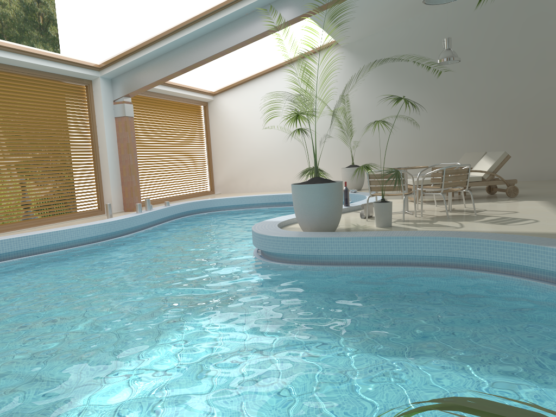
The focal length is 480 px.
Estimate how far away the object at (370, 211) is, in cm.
739.8
